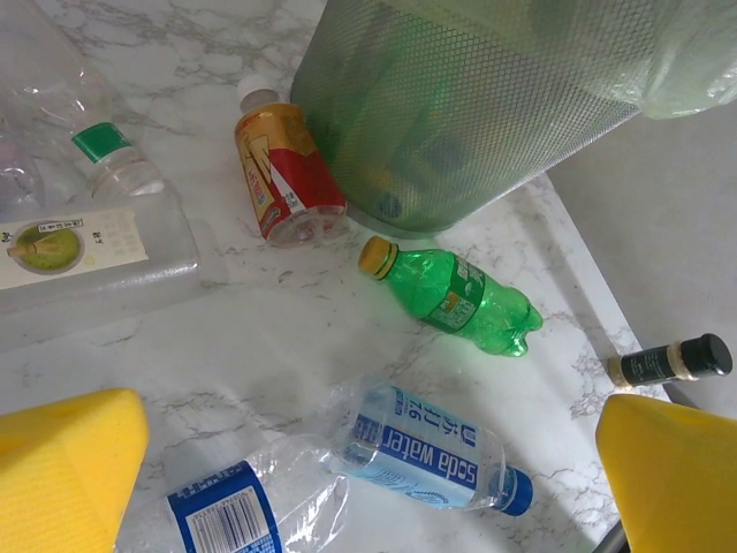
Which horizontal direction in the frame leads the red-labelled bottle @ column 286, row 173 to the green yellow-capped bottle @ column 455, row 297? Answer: Right
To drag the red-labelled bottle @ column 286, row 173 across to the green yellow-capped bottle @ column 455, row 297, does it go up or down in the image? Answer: Down
